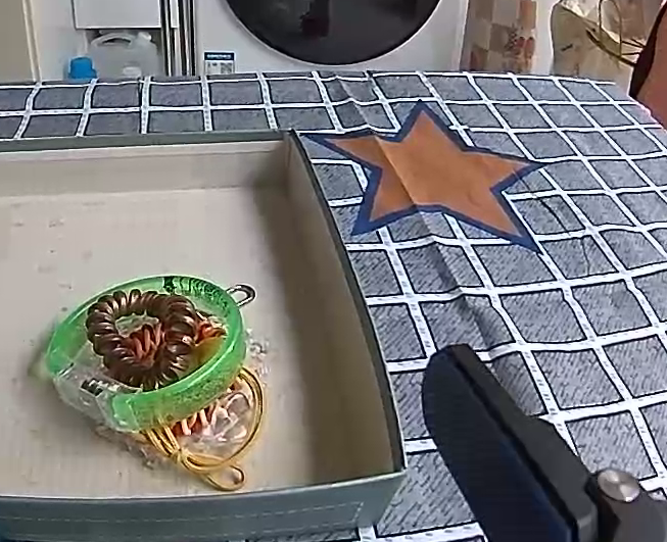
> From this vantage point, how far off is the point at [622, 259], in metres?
Roughly 0.328 m.
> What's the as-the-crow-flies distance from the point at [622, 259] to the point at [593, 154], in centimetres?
That's roughly 12.1 cm.
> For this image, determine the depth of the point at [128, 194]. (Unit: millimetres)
Maybe 326 mm.
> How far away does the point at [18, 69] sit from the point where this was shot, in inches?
Looks like 37.7 in.
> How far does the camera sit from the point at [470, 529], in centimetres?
20.6 cm or so.
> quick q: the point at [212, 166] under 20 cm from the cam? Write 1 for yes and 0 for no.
0
